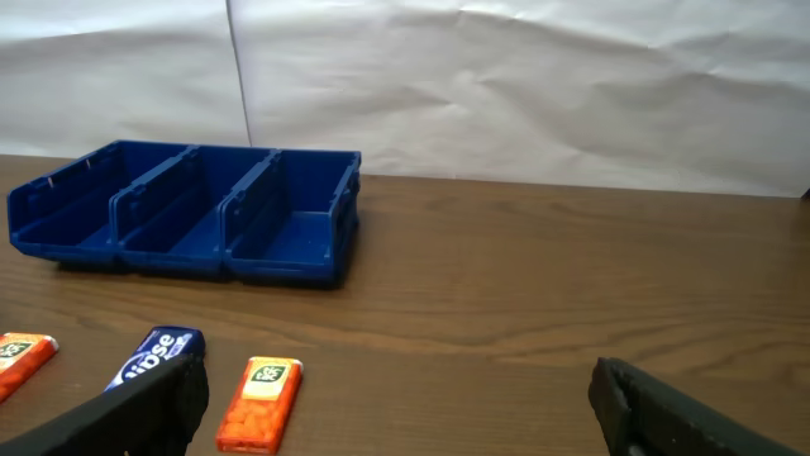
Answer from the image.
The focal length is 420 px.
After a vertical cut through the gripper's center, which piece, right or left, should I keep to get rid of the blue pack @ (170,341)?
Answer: right
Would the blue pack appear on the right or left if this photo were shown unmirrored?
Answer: left
